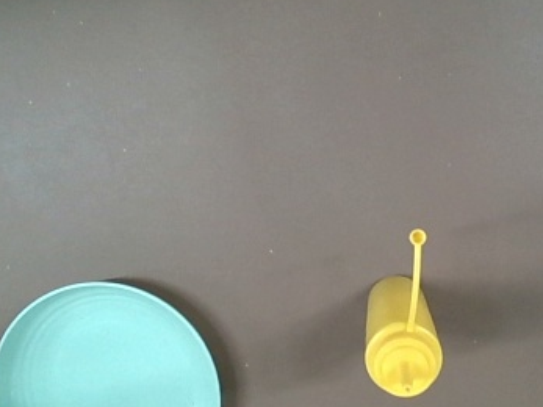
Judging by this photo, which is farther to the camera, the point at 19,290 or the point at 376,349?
the point at 19,290

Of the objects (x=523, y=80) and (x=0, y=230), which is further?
(x=0, y=230)

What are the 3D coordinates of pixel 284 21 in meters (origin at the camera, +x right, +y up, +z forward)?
(0.011, 0.149, 0.499)

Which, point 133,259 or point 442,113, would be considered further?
point 133,259

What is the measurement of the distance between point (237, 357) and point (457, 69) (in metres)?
0.31

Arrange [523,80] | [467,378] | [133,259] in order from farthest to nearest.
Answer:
[133,259], [467,378], [523,80]

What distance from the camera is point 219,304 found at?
53.1cm

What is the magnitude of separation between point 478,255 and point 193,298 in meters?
0.25

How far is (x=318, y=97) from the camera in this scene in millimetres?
501

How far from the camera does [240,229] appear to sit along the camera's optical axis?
1.713 feet

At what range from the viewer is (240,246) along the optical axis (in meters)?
0.52

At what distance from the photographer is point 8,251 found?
1.828 feet

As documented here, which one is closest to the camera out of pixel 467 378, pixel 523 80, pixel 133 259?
pixel 523 80

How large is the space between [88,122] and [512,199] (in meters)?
0.36

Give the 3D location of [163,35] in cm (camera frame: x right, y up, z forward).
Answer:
(-8.8, 14.0, 51.7)

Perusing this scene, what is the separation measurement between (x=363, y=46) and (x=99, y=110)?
229mm

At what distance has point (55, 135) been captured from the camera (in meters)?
0.54

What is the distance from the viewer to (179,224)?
0.53 meters

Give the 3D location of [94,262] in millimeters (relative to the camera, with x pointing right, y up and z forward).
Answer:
(-152, -51, 546)

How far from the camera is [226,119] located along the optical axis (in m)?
0.52

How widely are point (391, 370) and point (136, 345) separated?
10.36 inches

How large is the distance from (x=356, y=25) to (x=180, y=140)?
17.4cm

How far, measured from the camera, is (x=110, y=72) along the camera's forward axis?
52.7 centimetres
